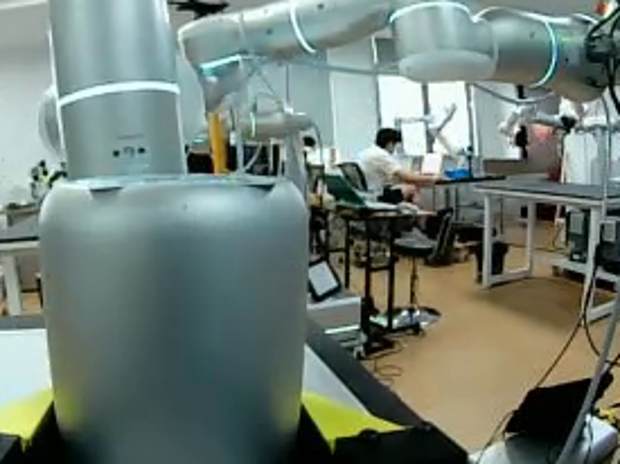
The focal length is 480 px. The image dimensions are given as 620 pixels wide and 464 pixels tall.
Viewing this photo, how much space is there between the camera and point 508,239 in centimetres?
499.1

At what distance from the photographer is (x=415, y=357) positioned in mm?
2388

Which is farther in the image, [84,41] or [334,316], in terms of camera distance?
[334,316]

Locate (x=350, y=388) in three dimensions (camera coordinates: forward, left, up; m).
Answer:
(0.542, -0.054, -0.182)

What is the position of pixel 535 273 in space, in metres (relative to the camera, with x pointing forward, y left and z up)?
(3.761, -1.961, -0.348)

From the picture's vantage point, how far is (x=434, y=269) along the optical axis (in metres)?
4.15

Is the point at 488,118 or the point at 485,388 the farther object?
the point at 488,118

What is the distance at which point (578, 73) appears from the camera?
2.266ft

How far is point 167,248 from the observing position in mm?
76

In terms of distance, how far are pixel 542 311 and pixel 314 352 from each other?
8.944ft

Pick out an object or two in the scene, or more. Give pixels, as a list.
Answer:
- silver cylindrical inspection probe [172, 440]

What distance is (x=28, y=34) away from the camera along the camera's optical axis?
391.1 cm

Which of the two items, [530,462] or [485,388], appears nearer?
[530,462]

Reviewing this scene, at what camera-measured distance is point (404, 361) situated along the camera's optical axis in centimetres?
234.2

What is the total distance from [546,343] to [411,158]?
9.727 ft

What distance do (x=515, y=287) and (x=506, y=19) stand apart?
3187 mm

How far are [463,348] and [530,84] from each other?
6.550ft

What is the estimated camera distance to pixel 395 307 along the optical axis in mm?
3019
